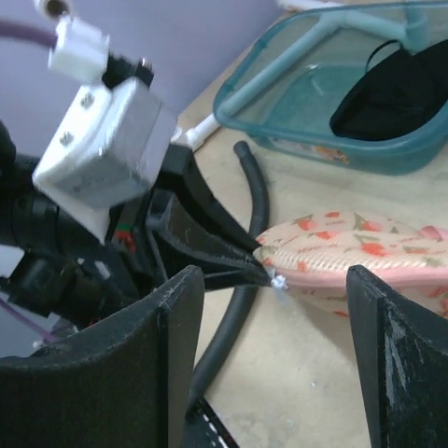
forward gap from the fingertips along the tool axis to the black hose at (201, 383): 6.6 centimeters
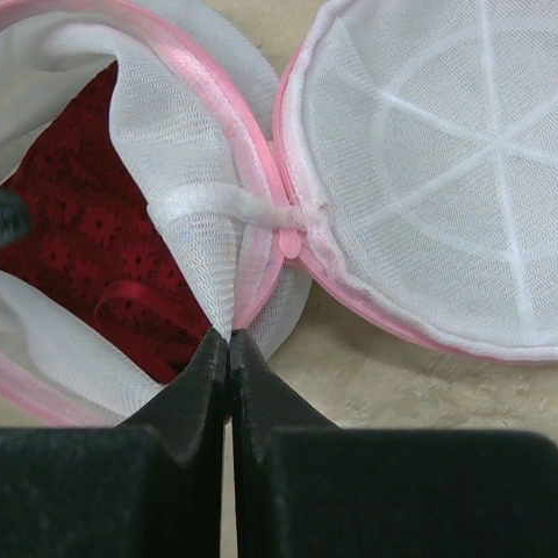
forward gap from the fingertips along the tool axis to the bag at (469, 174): 6.9 centimeters
